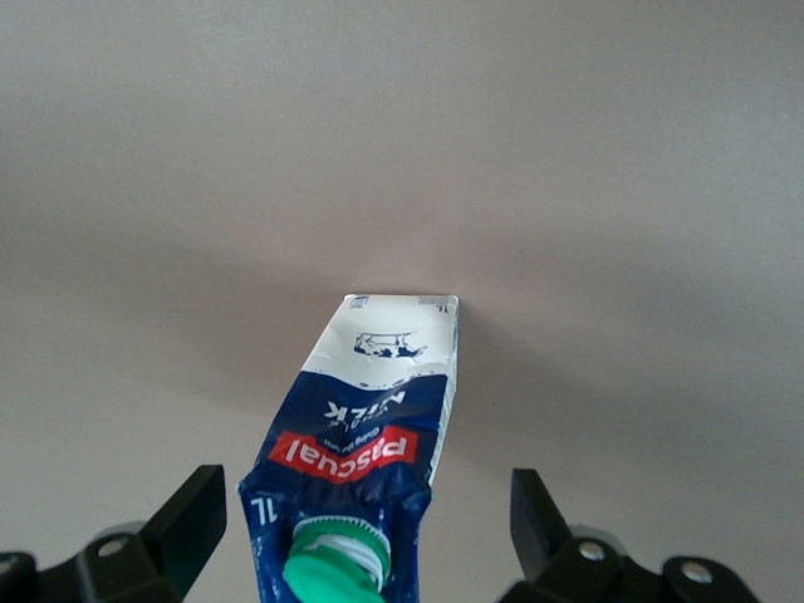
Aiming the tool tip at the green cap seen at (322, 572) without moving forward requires 13 millimeters left and 14 millimeters down.
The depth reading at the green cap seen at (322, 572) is 138 millimeters.
